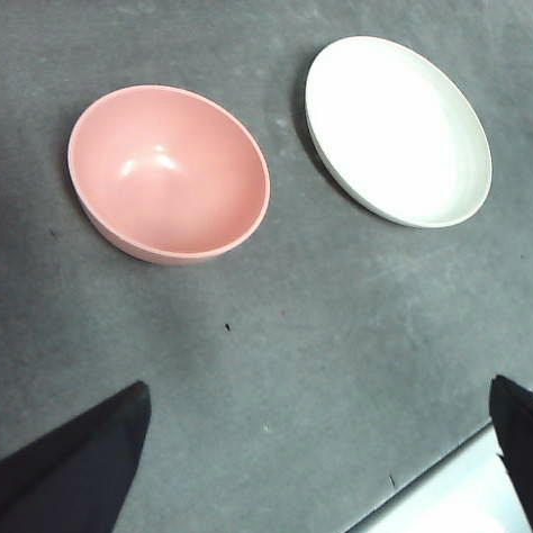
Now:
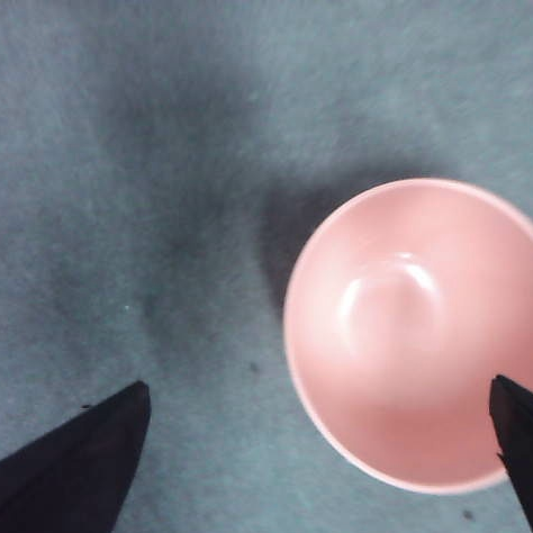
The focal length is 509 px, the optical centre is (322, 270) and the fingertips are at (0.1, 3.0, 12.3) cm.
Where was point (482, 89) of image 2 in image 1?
[213, 69]
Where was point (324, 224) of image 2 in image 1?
[93, 105]
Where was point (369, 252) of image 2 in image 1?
[133, 141]
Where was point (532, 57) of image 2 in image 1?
[245, 54]
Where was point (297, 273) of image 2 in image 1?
[74, 137]
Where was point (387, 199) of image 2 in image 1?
[142, 98]
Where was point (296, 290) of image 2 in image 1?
[75, 149]
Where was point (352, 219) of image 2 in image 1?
[117, 109]
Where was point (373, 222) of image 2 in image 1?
[134, 116]
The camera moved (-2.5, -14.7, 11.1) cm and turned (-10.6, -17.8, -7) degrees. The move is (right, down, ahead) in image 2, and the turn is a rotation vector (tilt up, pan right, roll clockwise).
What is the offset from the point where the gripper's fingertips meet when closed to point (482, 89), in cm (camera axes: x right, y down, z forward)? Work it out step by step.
In image 1: (213, 69)
Lens distortion: small
Corrected for the turn = (213, 69) rotated by (10.6, 17.8, 7) degrees = (404, -50)
Shift in y = -50 - 89 = -139 px
Pixels from centre = -50 - 270 = -320 px
Depth = (focal length * move down - pixels from centre * move ahead) / shift = (509 * (-14.7) - (-320) * 11.1) / (-139) = (-7482.3 - (-3552)) / (-139) = -3930.3 / (-139) = 28.3 cm
Right of the camera = (x - centre x) * depth / focal length = (482 - 322) * 28.3 / 509 = 8.9 cm
Down from the camera = (y - centre y) * depth / focal length = (89 - 270) * 28.3 / 509 = -10.1 cm
From the fingertips = (right, down, depth) - fingertips = (8.9, -10.1, 28.3) - (0.1, 3.0, 12.3) = (8.8, -13.1, 16.0) cm
Between the fingers? no
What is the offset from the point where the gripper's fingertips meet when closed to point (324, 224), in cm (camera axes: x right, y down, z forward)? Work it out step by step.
In image 1: (93, 105)
Lens distortion: small
Corrected for the turn = (93, 105) rotated by (10.6, 17.8, 7) degrees = (281, -7)
Shift in y = -7 - 224 = -231 px
Pixels from centre = -7 - 270 = -277 px
Depth = (focal length * move down - pixels from centre * move ahead) / shift = (509 * (-14.7) - (-277) * 11.1) / (-231) = (-7482.3 - (-3074.7)) / (-231) = -4407.6 / (-231) = 19.1 cm
Right of the camera = (x - centre x) * depth / focal length = (324 - 322) * 19.1 / 509 = 0.1 cm
Down from the camera = (y - centre y) * depth / focal length = (224 - 270) * 19.1 / 509 = -1.7 cm
From the fingertips = (right, down, depth) - fingertips = (0.1, -1.7, 19.1) - (0.1, 3.0, 12.3) = (0.0, -4.7, 6.8) cm
Between the fingers? no
